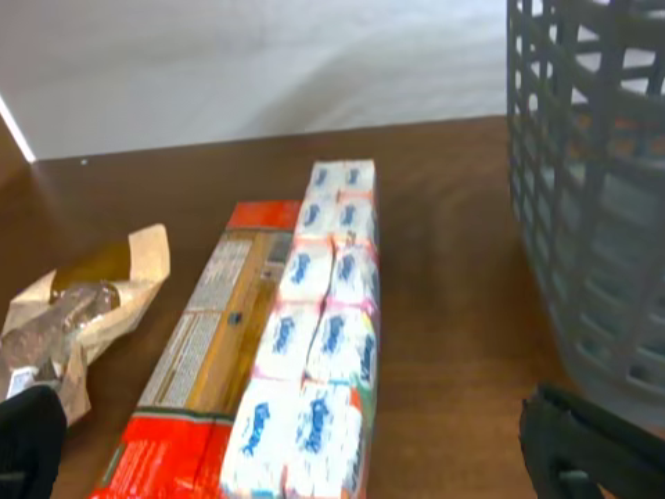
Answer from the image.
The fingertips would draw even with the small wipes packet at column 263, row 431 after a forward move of 2.6 inches.
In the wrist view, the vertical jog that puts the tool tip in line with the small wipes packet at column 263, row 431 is 3.2 inches down.
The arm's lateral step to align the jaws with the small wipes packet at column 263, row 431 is 0.7 inches left.
